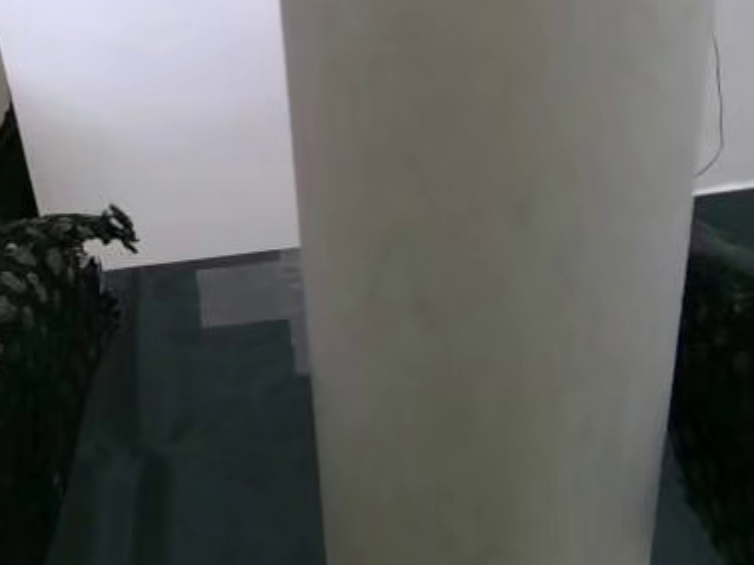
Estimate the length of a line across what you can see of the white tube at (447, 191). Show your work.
Physical size ≈ 3.3 cm
Edges: (300, 191), (689, 191)
Size in pixels = 689 - 300 = 389 px
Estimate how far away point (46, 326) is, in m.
0.08
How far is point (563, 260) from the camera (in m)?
0.07
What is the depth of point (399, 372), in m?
0.07
